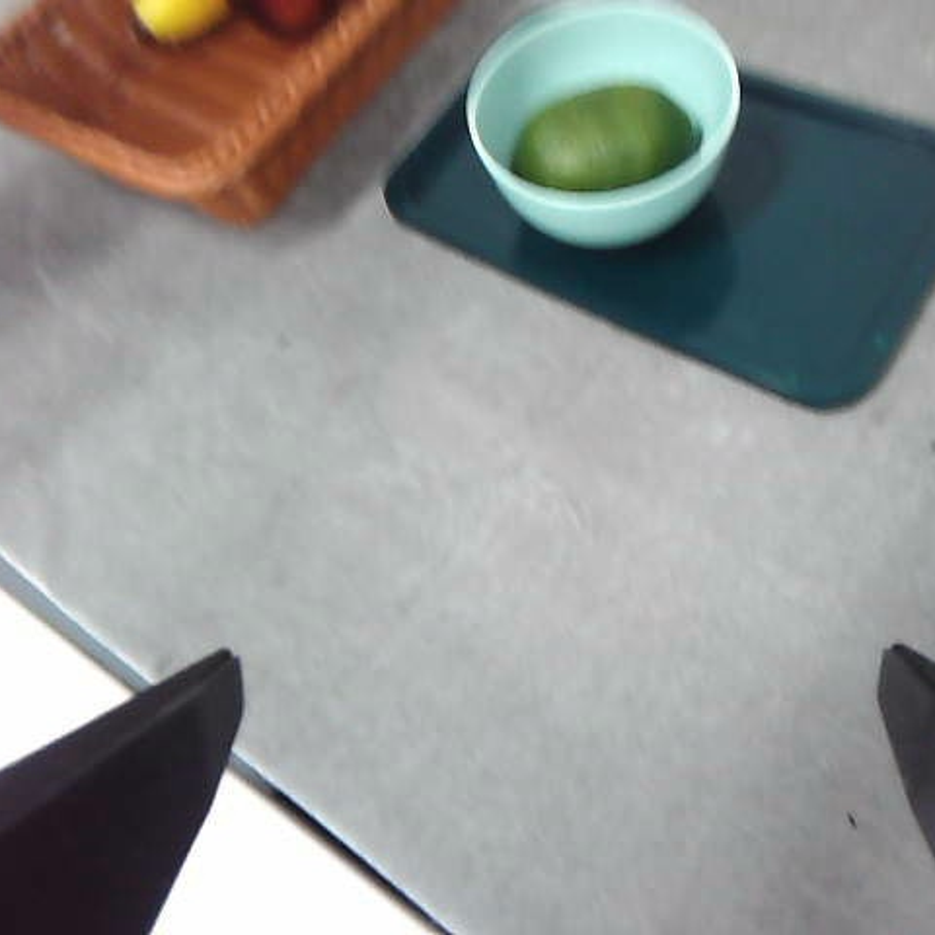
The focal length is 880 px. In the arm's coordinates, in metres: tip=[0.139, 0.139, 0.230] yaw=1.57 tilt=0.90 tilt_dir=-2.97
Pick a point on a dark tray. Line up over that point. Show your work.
Dark tray: pixel (799, 273)
Spot straight below the gripper: (680, 847)
Gap right in the picture ≈ 0.069 m
Gap up in the picture ≈ 0.241 m
Picture right, in the arm's axes = (cos(yaw), sin(yaw)) = (cos(1.57), sin(1.57)) = (0.001, 1.000)
Picture up, in the arm's axes = (-sin(yaw), cos(yaw)) = (-1.000, 0.001)
Move = gap right × picture right + gap up × picture up = 0.069 × (0.001, 1.000) + 0.241 × (-1.000, 0.001) = (-0.241, 0.069) m
New position = tip + move = (0.139, 0.139) + (-0.241, 0.069) = (-0.102, 0.208) m
Length of the move = √((-0.241)² + 0.069²) = 0.251 m
Already lined up (within 0.02 m)? 0.251 ≥ 0.02, so no
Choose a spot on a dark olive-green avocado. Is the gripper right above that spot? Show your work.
Dark olive-green avocado: pixel (608, 137)
Spot straight below the gripper: (680, 847)
Gap right in the picture ≈ -0.010 m
Gap up in the picture ≈ 0.280 m
Picture right, in the arm's axes = (cos(yaw), sin(yaw)) = (cos(1.57), sin(1.57)) = (0.001, 1.000)
Picture up, in the arm's axes = (-sin(yaw), cos(yaw)) = (-1.000, 0.001)
Move = gap right × picture right + gap up × picture up = -0.010 × (0.001, 1.000) + 0.280 × (-1.000, 0.001) = (-0.280, -0.010) m
New position = tip + move = (0.139, 0.139) + (-0.280, -0.010) = (-0.141, 0.129) m
Length of the move = √((-0.280)² + (-0.010)²) = 0.280 m
Lined up (within 0.02 m)? 0.280 ≥ 0.02, so no
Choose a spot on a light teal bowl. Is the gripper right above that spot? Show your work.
Light teal bowl: pixel (573, 47)
Spot straight below the gripper: (680, 847)
Gap right in the picture ≈ -0.026 m
Gap up in the picture ≈ 0.344 m
Picture right, in the arm's axes = (cos(yaw), sin(yaw)) = (cos(1.57), sin(1.57)) = (0.001, 1.000)
Picture up, in the arm's axes = (-sin(yaw), cos(yaw)) = (-1.000, 0.001)
Move = gap right × picture right + gap up × picture up = -0.026 × (0.001, 1.000) + 0.344 × (-1.000, 0.001) = (-0.344, -0.026) m
New position = tip + move = (0.139, 0.139) + (-0.344, -0.026) = (-0.205, 0.113) m
Length of the move = √((-0.344)² + (-0.026)²) = 0.345 m
Lined up (within 0.02 m)? 0.345 ≥ 0.02, so no
